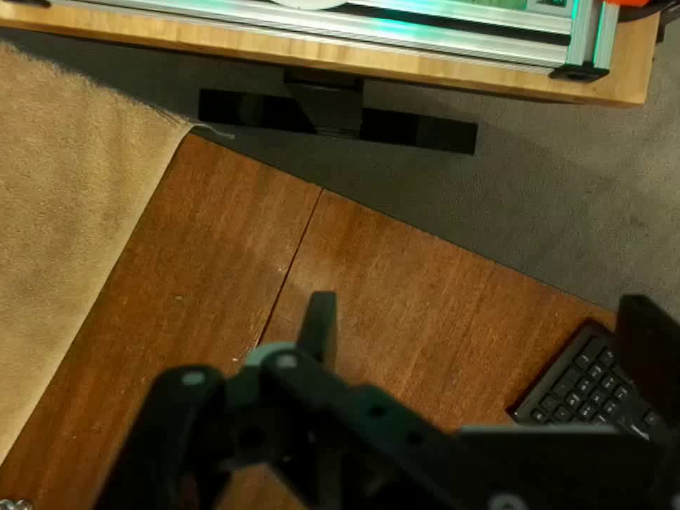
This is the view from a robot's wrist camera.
### Measure how much further back point (588, 214) is relative to point (191, 190). [centimeters] No need to be exact. Just the number.
74

### Along the viewing direction, how far away is point (452, 65), in centimeters? No need to be exact. Just the number.
45

### Work out which of point (435, 439) and point (669, 105) is closer to the camera.
point (435, 439)

### Guess how far point (554, 450) is from the lens. [centimeters] No need to be exact. Just the number.
9

### Tell me how far it is between point (452, 65) and point (669, 105). [centimeters] No need to be exact. Just the number.
110

### Can you tell if point (30, 25) is more than 90 cm away from the camera? Answer yes or no.
no

